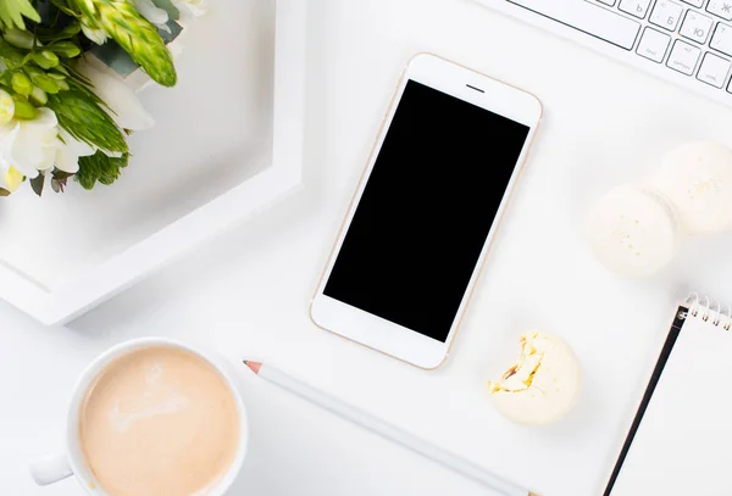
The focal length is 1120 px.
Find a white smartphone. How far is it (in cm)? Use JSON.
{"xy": [425, 210], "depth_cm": 61.8}
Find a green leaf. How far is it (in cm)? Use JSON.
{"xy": [87, 120], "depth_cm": 47.8}
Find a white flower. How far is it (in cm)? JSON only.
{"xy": [117, 98], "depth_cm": 49.5}
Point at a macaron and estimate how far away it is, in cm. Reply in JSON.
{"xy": [538, 382], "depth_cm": 58.9}
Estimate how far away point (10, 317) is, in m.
0.615
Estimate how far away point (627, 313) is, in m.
0.610
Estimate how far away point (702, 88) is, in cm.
60.0
